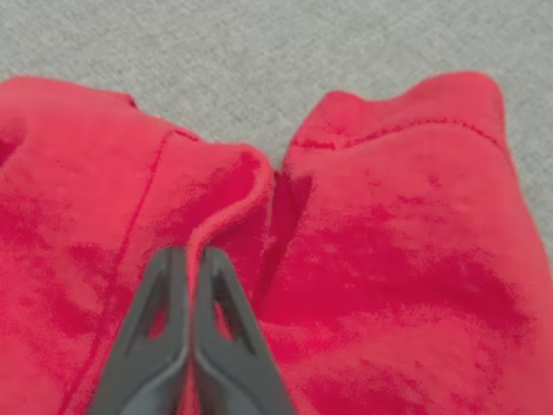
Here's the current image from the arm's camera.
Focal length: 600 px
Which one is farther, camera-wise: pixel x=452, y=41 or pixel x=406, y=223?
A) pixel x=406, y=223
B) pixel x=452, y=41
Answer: B
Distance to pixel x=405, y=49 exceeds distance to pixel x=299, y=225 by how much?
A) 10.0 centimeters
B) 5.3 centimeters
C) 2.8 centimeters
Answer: A
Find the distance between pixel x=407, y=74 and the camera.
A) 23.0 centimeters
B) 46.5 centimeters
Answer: A
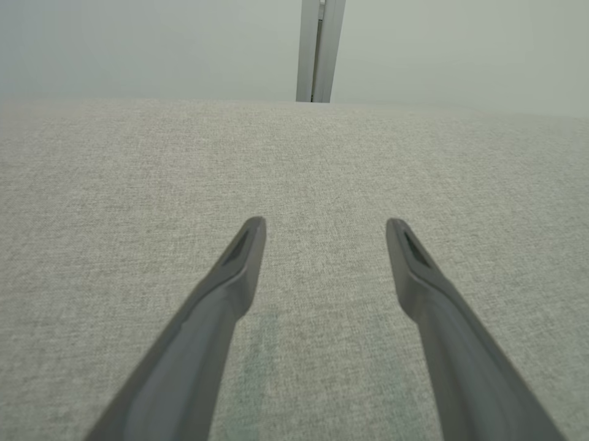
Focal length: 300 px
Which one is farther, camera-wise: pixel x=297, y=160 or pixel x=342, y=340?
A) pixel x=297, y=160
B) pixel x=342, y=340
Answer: A
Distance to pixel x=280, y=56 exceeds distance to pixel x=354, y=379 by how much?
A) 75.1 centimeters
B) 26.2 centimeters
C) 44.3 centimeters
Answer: C
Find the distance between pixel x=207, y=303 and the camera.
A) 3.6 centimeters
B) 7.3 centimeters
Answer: B
